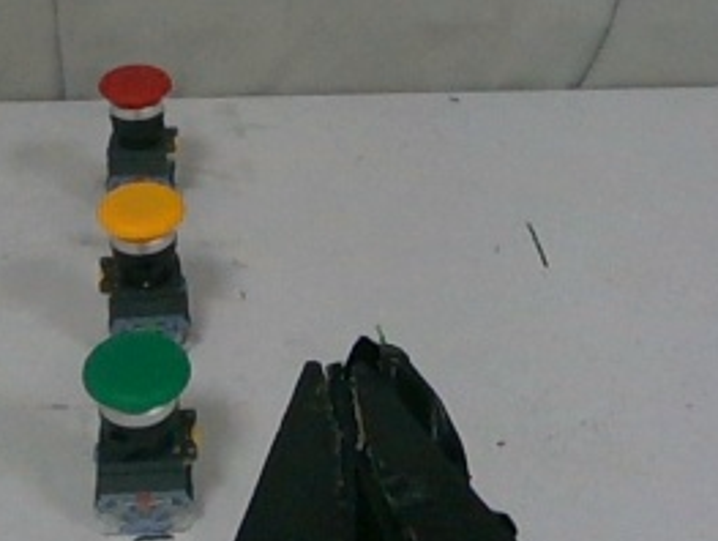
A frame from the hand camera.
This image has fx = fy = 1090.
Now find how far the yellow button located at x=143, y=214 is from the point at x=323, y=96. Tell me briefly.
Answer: Roughly 10.0in.
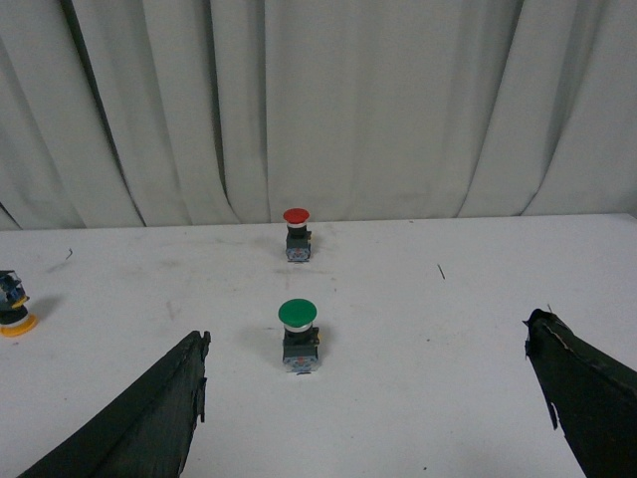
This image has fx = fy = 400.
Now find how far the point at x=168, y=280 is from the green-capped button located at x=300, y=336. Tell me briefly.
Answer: Roughly 10.9in.
